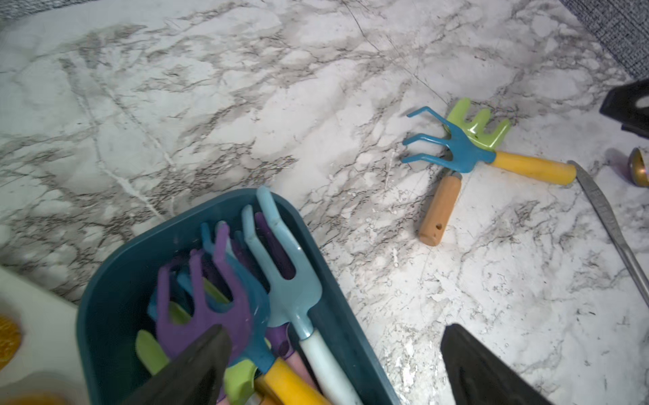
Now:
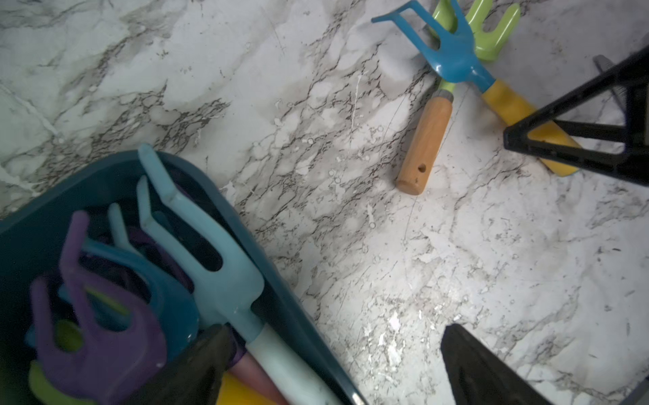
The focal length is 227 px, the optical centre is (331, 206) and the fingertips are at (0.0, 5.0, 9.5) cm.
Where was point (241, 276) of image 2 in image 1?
[306, 287]
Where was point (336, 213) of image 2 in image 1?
[368, 251]
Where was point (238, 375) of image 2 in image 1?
[290, 366]
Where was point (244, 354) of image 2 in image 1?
[295, 351]
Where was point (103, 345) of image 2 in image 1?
[207, 321]
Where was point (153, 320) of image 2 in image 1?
[244, 308]
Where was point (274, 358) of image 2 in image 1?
[320, 356]
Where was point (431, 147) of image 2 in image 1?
[446, 211]
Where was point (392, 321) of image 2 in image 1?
[407, 346]
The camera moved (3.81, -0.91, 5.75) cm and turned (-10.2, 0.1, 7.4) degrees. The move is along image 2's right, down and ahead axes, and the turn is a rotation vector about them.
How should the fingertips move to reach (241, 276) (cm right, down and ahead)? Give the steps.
In image 1: (306, 287)
Lens distortion: small
Without the rotation = (306, 287) rotated by (10.2, -0.1, -7.4) degrees = (314, 246)
Disparity in x = 314 - 241 = 73 px
Pixels from centre = 314 - 331 = -17 px
Depth = (focal length * move right - pixels from centre * move ahead) / disparity = (227 * 3.81 - (-17) * 5.75) / 73 = (864.87 - (-97.75)) / 73 = 962.62 / 73 = 13.2 cm
Right of the camera ≈ -5.2 cm
Down from the camera ≈ 3.8 cm
From the fingertips = (right, down, depth) - fingertips = (-5.2, 3.8, 13.2) - (0.0, 5.0, 9.5) = (-5.2, -1.2, 3.7) cm
Is that point where the fingertips would close? no
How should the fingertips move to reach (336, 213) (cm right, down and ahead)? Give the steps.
In image 1: (368, 251)
Lens distortion: small
Without the rotation = (368, 251) rotated by (10.2, -0.1, -7.4) degrees = (370, 205)
Disparity in x = 370 - 336 = 34 px
Pixels from centre = 370 - 331 = 39 px
Depth = (focal length * move right - pixels from centre * move ahead) / disparity = (227 * 3.81 - 39 * 5.75) / 34 = (864.87 - 224.25) / 34 = 640.62 / 34 = 18.8 cm
Right of the camera = (x - centre x) * depth / focal length = (336 - 331) * 18.8 / 227 = 0.4 cm
Down from the camera = (y - centre y) * depth / focal length = (213 - 206) * 18.8 / 227 = 0.6 cm
From the fingertips = (right, down, depth) - fingertips = (0.4, 0.6, 18.8) - (0.0, 5.0, 9.5) = (0.4, -4.4, 9.3) cm
Is that point where the fingertips would close? no
